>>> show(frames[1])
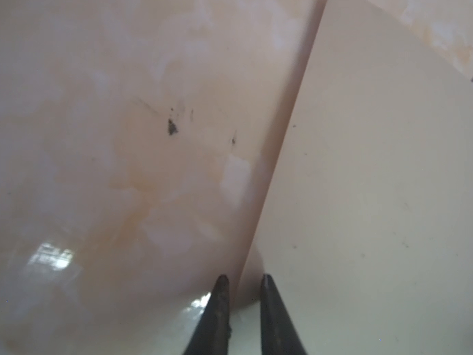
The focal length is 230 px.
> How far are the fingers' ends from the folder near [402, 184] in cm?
Around 9.9cm to the folder near [402, 184].
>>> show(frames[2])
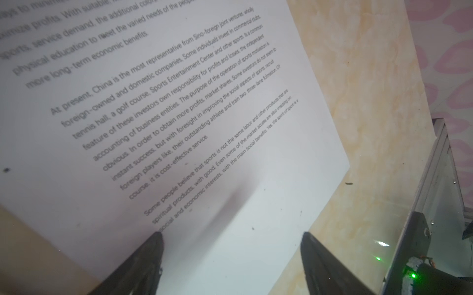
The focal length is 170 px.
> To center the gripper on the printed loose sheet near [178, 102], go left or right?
I'm going with left.
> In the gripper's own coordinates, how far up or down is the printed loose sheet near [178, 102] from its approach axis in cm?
Estimate: 6.5cm up.
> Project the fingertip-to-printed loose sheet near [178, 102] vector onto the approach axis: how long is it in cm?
4.1cm from the fingertips.
